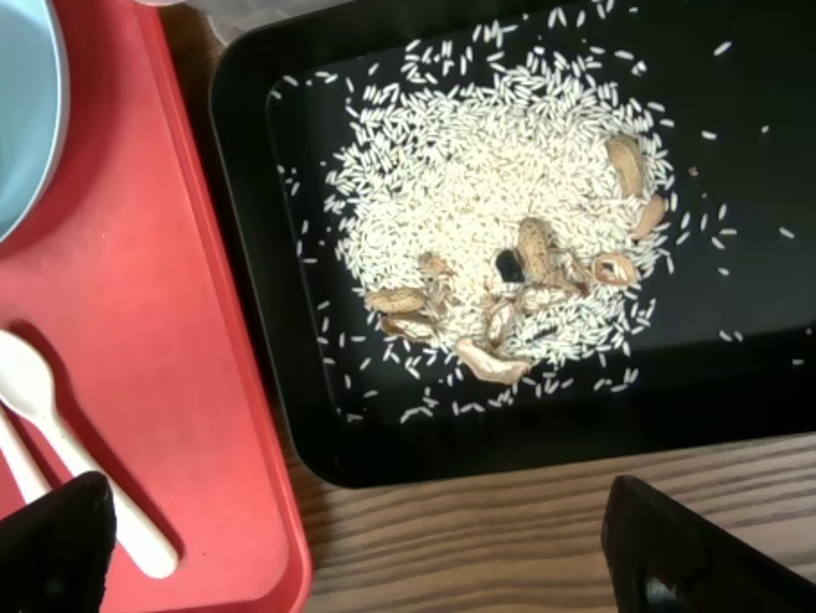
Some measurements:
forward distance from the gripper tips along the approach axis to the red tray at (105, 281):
7.4 in
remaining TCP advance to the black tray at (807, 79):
6.5 in
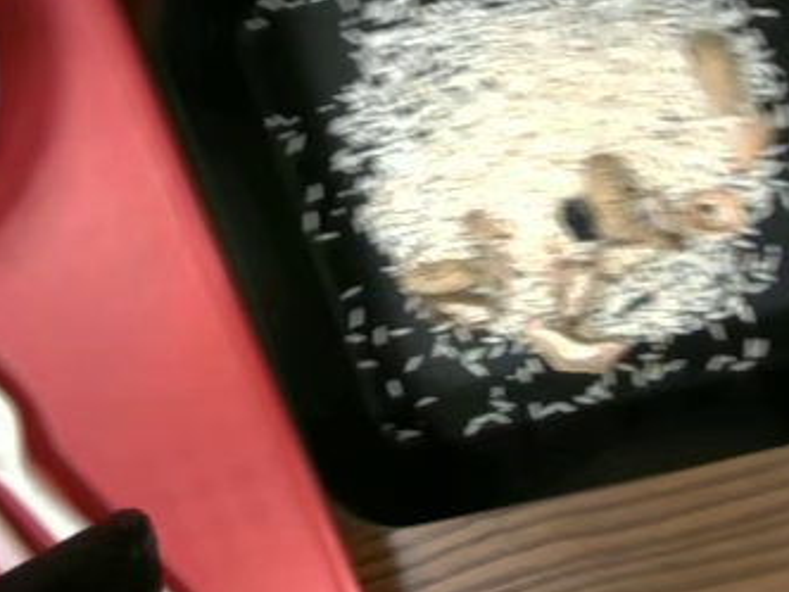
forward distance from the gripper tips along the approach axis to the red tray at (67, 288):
7.2 in
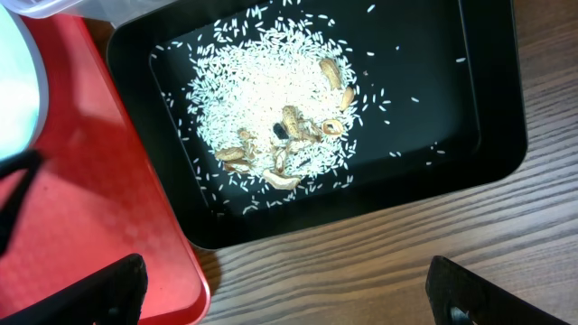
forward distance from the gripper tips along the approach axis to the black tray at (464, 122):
6.2 in
